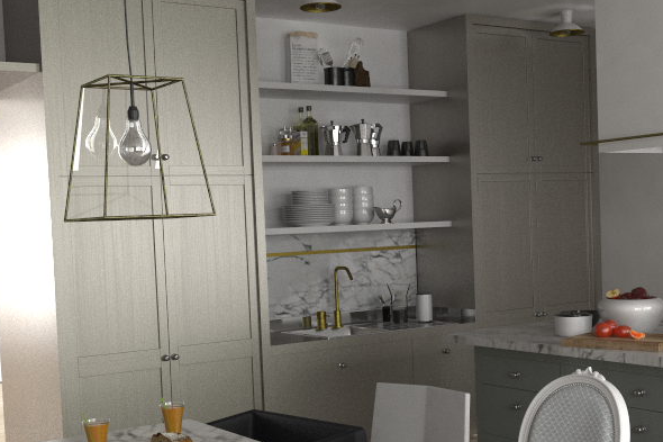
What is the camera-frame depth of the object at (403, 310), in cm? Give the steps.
Opposite edges: (380, 301), (432, 301)
Real size across the line of sight ≈ 29.8 cm
Size in the image = 432 - 380 = 52 px
Focal length ≈ 1000 px
Depth = focal length · real size / size in the image = 1000 · 29.8 / 52 = 573.1 cm
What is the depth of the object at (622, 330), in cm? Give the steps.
Opposite edges: (593, 331), (644, 333)
Real size across the line of sight ≈ 19.8 cm
Size in the image = √((644 - 593)² + (333 - 331)²) = 51 px
Depth = focal length · real size / size in the image = 1000 · 19.8 / 51 = 388.2 cm
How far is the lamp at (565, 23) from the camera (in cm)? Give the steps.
Opposite edges: (549, 33), (584, 33)
Real size across the line of sight ≈ 19.5 cm
Size in the image = 584 - 549 = 35 px
Depth = focal length · real size / size in the image = 1000 · 19.5 / 35 = 557.1 cm
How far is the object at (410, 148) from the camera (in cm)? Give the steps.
Opposite edges: (387, 147), (427, 148)
Real size across the line of sight ≈ 23.5 cm
Size in the image = √((427 - 387)² + (148 - 147)²) = 40 px
Depth = focal length · real size / size in the image = 1000 · 23.5 / 40 = 587.5 cm
